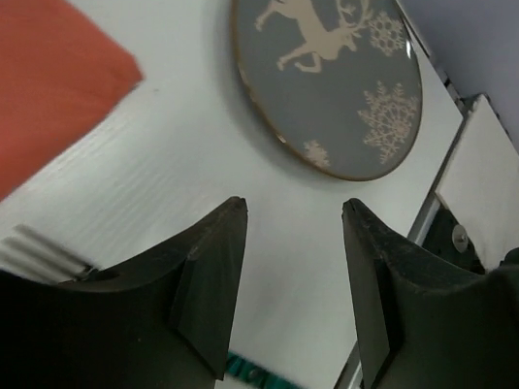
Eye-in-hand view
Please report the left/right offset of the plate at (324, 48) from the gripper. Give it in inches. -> 0.8 inches to the right, roughly.
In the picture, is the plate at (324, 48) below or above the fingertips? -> The plate at (324, 48) appears above the fingertips in the picture.
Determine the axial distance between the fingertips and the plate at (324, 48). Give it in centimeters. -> 19.1 centimeters forward.
